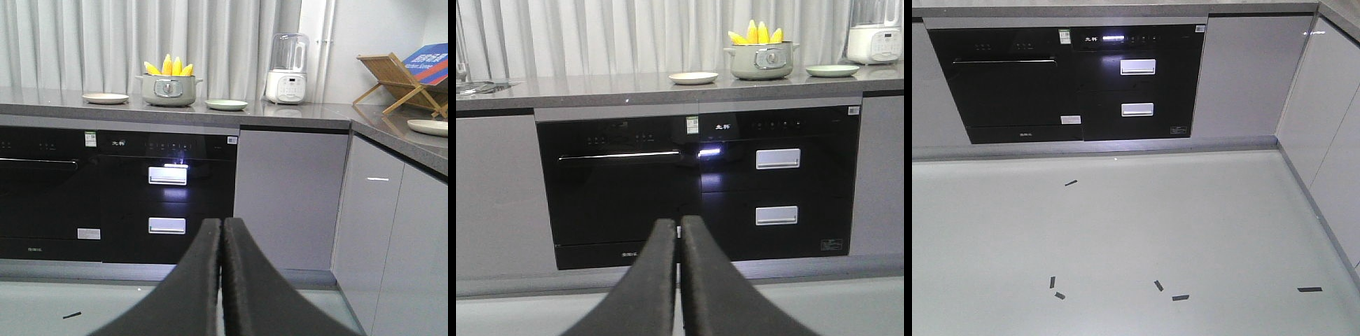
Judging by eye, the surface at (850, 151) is 4.8 ft from the camera.
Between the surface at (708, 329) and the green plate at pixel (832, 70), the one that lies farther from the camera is the green plate at pixel (832, 70).
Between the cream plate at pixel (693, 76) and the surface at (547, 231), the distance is 2.7 ft.
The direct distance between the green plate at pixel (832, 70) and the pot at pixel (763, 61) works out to 0.9 ft.
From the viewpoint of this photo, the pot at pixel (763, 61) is 4.7 ft away.
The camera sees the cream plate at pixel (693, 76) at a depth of 5.2 ft.
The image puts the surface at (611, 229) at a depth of 5.0 ft.
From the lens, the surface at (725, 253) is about 5.3 ft away.
